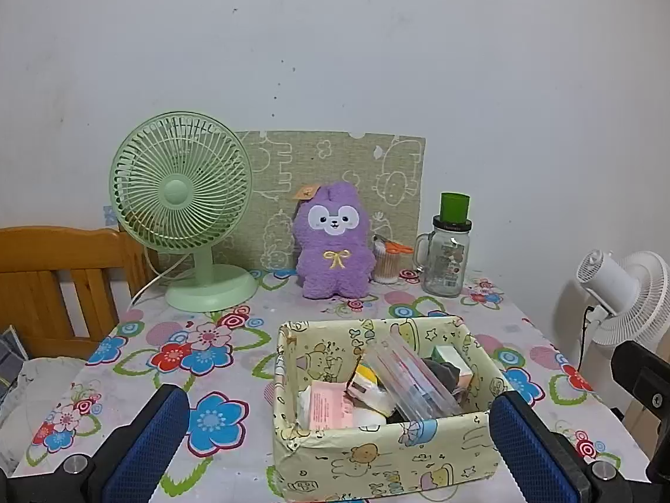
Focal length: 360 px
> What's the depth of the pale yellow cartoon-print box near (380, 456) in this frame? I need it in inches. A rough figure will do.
10
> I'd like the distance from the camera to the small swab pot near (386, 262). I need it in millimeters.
686
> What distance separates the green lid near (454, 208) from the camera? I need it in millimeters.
600
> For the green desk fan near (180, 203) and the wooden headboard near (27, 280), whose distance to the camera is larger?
wooden headboard
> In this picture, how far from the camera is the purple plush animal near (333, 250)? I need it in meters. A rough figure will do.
0.62
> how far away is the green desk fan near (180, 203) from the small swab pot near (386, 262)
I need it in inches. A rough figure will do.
15
